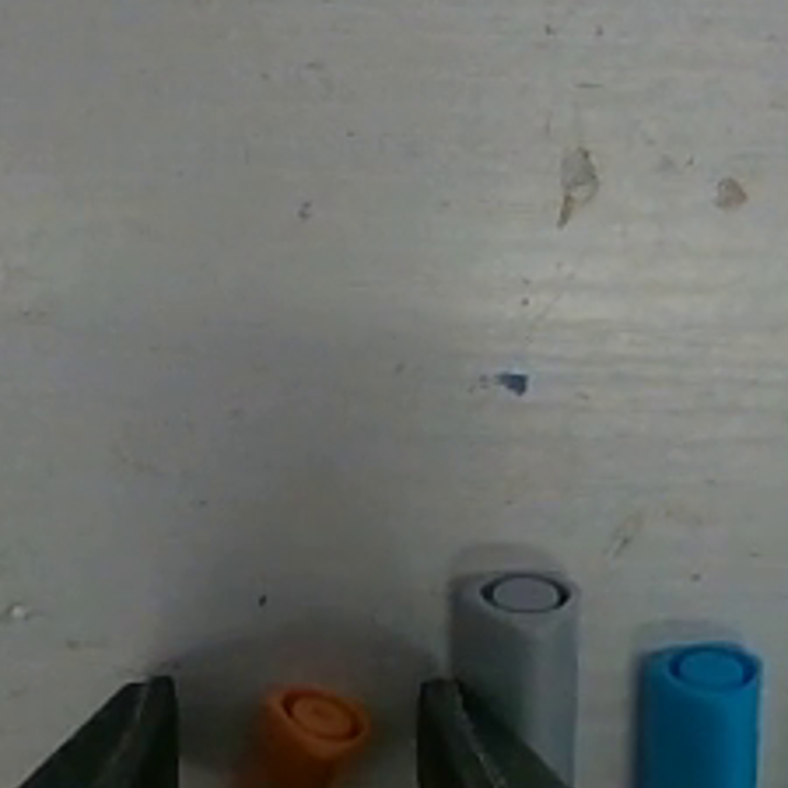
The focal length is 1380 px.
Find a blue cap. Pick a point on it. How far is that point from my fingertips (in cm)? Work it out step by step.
Where the fingertips would meet: at (295, 660), depth ≈ 14.9 cm
Blue cap: at (695, 691), depth ≈ 14.6 cm
Ahead = object depth - fingertip depth = 14.6 - 14.9 = -0.3 cm
Right of the fingertips ≈ 4.2 cm
Down from the fingertips ≈ 0.3 cm
Straight-line distance = √(ahead² + right² + down²) = √((-0.3)² + 4.2² + 0.3²) = 4.2 cm
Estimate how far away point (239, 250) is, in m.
0.131
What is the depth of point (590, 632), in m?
0.150
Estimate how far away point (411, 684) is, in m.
0.151
